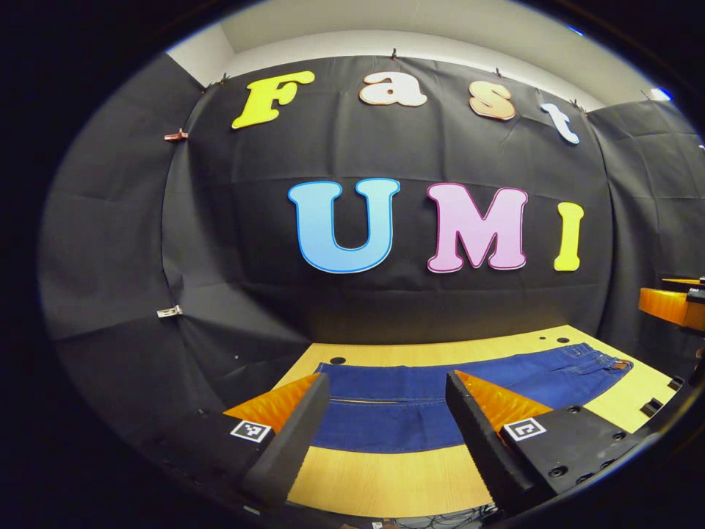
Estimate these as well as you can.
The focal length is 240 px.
Need to know the nearer one: pixel <344, 266> or the jeans located at <430, 397>.
Answer:
The jeans located at <430, 397>
Need to know the nearer one: pixel <414, 442> or pixel <386, 150>.
Answer:
Pixel <414, 442>
Need to know the nearer one: pixel <366, 434> or pixel <393, 252>.
Answer:
Pixel <366, 434>
